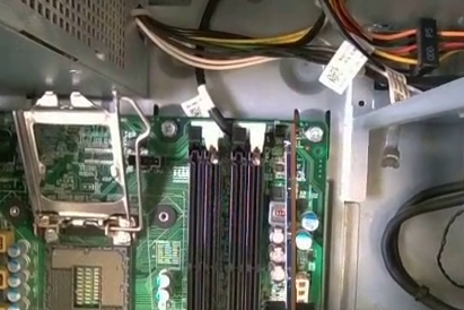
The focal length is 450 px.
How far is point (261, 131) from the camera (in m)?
0.208
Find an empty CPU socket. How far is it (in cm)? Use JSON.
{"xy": [85, 292], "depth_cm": 22.5}
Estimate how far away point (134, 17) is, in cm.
20.4
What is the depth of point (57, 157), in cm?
22.2
